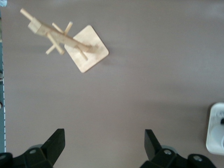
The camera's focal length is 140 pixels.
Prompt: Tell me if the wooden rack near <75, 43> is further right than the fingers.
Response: no

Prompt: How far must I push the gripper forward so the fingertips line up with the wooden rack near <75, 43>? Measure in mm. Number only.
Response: 340

